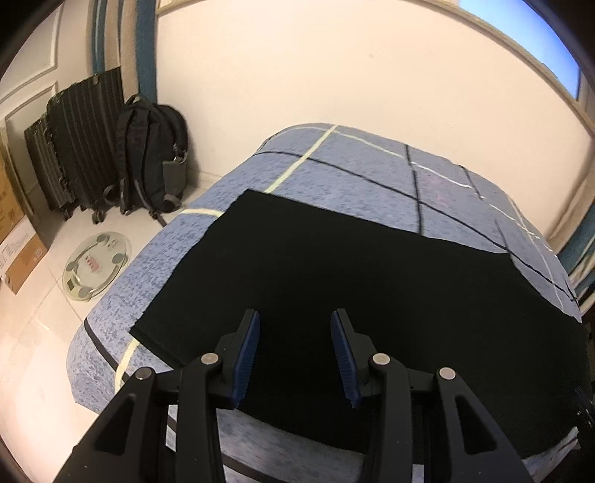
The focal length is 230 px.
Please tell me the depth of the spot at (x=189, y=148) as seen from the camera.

82.8 cm

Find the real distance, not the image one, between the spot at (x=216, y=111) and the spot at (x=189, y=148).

23.6 cm

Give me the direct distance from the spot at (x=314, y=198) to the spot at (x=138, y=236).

77.5 cm

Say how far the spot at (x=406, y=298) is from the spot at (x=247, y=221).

13.8 cm

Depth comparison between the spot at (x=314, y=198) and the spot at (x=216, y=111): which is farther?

The spot at (x=216, y=111)

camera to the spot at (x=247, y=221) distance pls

18.7 cm

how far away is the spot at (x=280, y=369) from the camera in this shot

11.5 cm

